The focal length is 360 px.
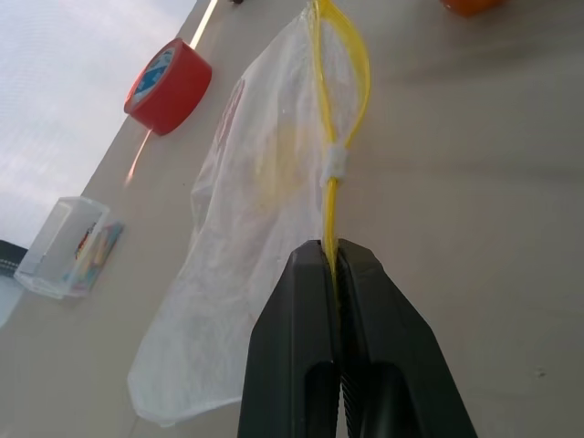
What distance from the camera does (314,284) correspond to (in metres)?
0.072

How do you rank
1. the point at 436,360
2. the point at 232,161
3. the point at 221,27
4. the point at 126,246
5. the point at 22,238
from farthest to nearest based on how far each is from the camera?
the point at 22,238, the point at 221,27, the point at 126,246, the point at 232,161, the point at 436,360

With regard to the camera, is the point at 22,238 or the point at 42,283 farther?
the point at 22,238

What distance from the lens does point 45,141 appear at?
0.640m

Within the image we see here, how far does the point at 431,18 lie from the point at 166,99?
0.288 metres

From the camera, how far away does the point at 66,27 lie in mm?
631

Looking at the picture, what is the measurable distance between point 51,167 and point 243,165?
2.005ft

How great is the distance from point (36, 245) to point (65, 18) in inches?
18.64

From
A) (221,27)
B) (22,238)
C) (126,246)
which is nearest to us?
(126,246)

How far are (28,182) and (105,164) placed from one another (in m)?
0.213

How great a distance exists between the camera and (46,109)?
2.079 feet

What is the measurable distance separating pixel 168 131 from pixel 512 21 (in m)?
0.354

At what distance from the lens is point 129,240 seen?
0.348 metres

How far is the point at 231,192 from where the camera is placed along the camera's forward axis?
20.7 cm

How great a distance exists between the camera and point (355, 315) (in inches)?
2.64

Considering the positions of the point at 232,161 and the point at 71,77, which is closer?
the point at 232,161

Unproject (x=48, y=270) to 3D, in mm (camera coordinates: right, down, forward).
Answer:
(-261, 51, 382)

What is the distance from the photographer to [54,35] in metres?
0.623

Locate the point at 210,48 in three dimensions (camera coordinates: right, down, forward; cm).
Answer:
(-10.8, -22.9, 47.0)

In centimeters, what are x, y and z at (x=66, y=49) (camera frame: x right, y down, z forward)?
(-40.5, -31.1, 63.6)

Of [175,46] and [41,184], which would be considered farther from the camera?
[41,184]

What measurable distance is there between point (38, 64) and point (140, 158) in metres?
0.360

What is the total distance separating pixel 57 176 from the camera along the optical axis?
25.95 inches
